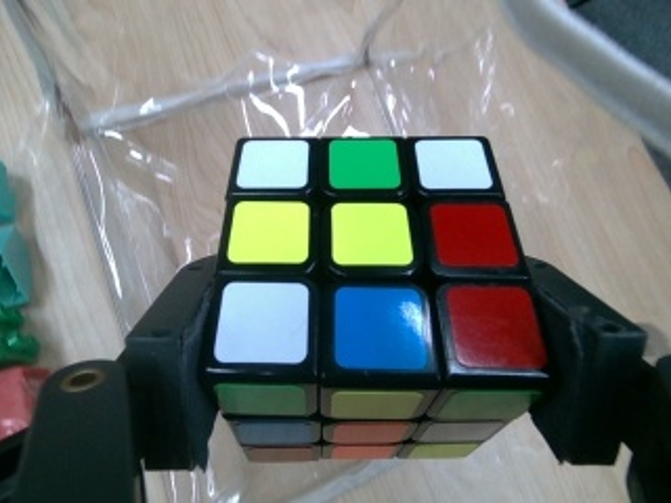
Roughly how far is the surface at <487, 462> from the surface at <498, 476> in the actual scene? 1.0 centimeters.
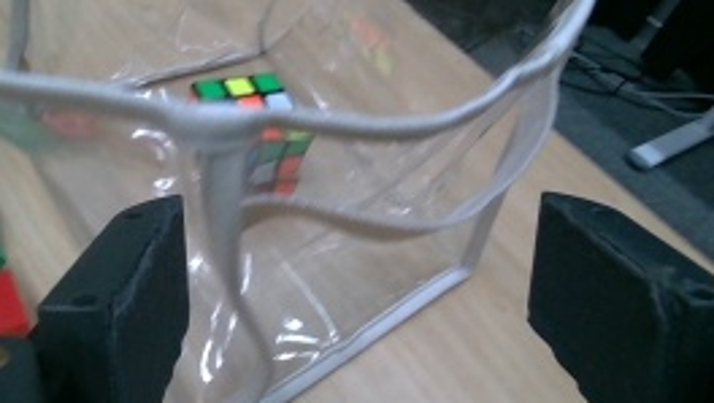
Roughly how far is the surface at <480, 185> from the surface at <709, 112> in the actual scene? 165.4 centimeters.
